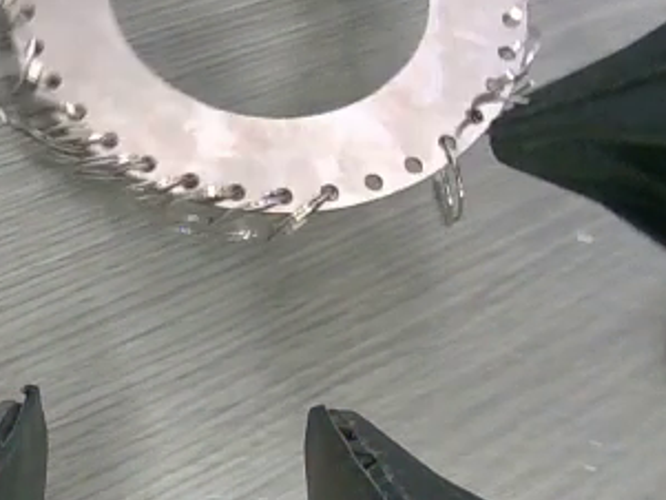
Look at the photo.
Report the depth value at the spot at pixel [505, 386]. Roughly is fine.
Approximately 0.29 metres.
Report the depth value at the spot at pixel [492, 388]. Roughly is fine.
Approximately 0.28 metres.
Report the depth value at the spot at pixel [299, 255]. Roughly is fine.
Approximately 0.26 metres.
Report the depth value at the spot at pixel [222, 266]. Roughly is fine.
Approximately 0.25 metres.
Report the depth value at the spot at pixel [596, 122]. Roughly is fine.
Approximately 0.19 metres.
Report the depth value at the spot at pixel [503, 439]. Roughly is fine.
Approximately 0.28 metres.
